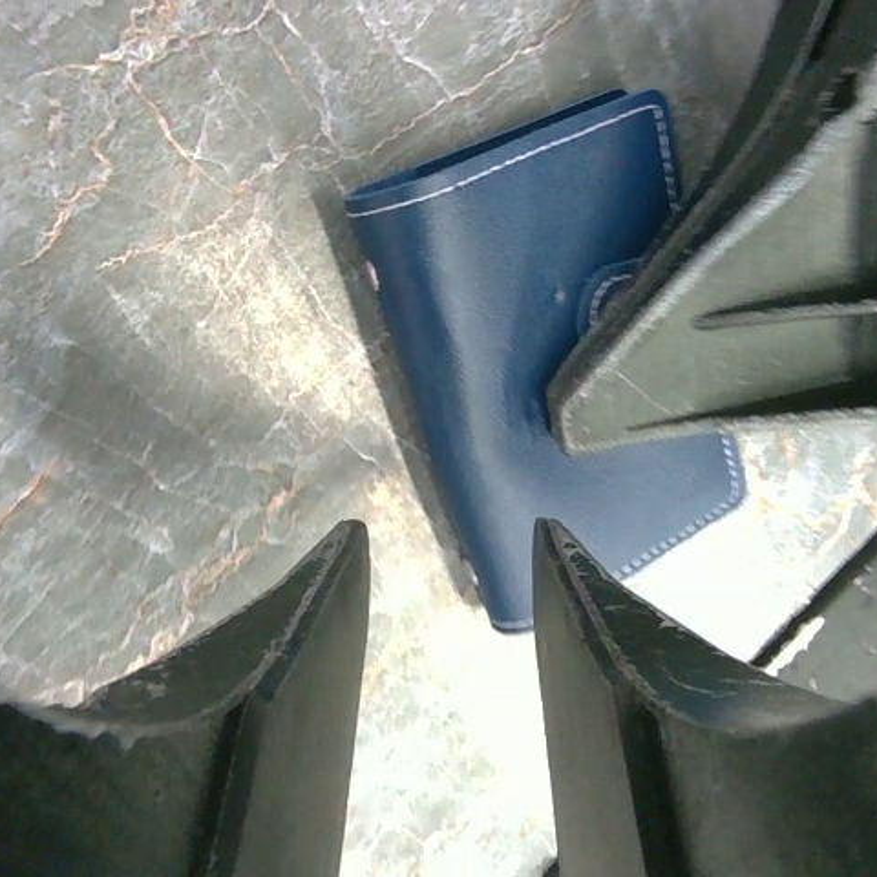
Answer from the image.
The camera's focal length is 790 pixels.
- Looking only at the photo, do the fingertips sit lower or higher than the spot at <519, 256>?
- lower
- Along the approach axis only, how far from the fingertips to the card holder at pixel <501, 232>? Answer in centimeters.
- 5.3 cm
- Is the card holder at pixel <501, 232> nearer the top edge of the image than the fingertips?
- yes
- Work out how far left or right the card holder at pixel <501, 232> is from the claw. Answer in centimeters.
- right 1.1 cm
